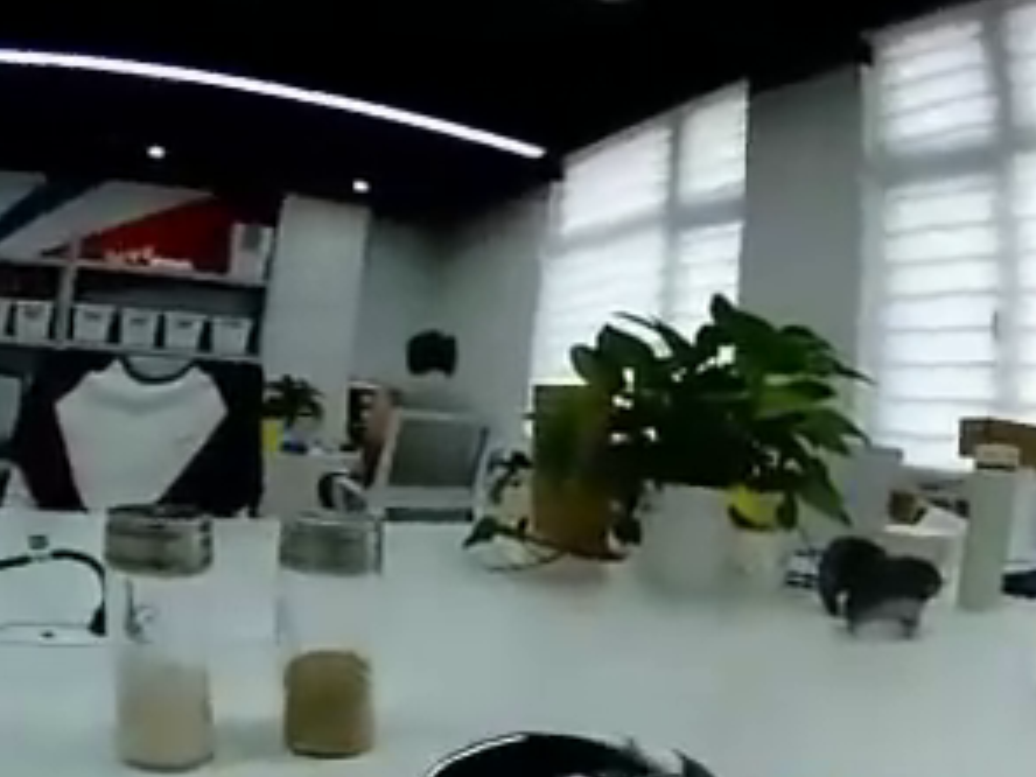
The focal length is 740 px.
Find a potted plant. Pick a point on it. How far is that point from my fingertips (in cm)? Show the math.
Where the fingertips would meet: pixel (559, 756), depth ~ 12.4 cm
Potted plant: pixel (715, 411), depth ~ 82.8 cm
Forward = object depth - fingertip depth = 82.8 - 12.4 = 70.4 cm
Right of the fingertips ~ 16.5 cm
Down from the fingertips ~ -12.2 cm
Total distance = sqrt(forward**2 + right**2 + down**2) = sqrt(70.4**2 + 16.5**2 + (-12.2)**2) = 73.3 cm
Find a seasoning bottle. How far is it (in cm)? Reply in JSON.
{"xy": [327, 551], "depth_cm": 33.6}
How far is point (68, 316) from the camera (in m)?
3.90
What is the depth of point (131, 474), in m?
1.03
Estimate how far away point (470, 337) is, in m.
5.12
